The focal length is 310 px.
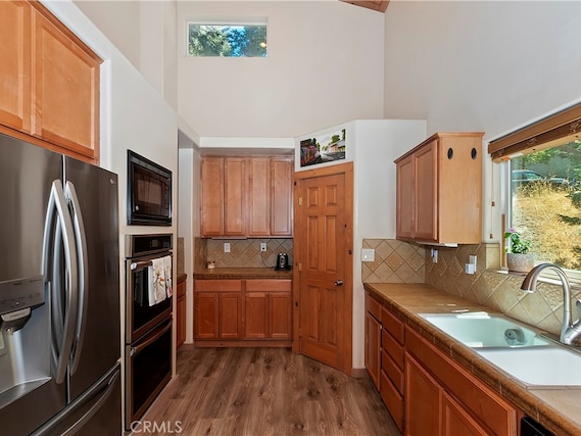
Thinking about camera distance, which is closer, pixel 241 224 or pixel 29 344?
pixel 29 344

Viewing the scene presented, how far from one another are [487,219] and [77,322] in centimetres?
246

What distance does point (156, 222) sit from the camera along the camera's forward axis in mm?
2476

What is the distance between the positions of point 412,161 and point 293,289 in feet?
6.47

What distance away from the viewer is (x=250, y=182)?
418 cm

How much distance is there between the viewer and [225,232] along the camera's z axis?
419 cm

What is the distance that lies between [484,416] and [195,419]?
2099mm

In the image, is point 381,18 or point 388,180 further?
point 381,18

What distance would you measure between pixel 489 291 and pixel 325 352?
1.86 m

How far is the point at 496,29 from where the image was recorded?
199 cm

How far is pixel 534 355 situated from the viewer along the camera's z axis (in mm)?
1397

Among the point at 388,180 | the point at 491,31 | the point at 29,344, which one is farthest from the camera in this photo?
the point at 388,180

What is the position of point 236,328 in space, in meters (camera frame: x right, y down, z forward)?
(-0.66, 1.36, 3.87)

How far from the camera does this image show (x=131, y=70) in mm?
2121

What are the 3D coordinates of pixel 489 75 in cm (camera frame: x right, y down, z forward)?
(135, -97, 208)

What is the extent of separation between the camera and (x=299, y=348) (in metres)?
3.62

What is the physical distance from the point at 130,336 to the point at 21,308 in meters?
1.02

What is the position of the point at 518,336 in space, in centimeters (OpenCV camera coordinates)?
(122, 64, 165)

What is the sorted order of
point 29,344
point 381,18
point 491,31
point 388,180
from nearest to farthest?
point 29,344
point 491,31
point 388,180
point 381,18

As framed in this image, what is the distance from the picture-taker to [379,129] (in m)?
3.11

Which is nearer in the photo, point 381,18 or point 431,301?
point 431,301

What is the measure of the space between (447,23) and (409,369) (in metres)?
2.74

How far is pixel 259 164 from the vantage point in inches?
165
